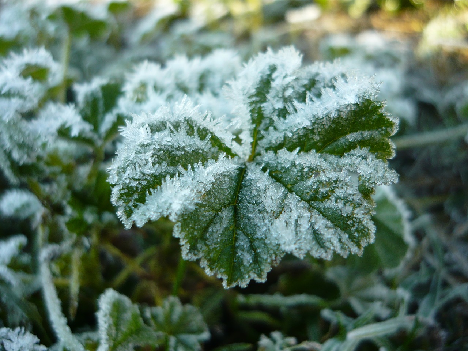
> How far is the green stem at column 65, row 65 from me, looking through this camera?
(A) 4 cm
(B) 14 cm
(C) 9 cm
(D) 6 cm
B
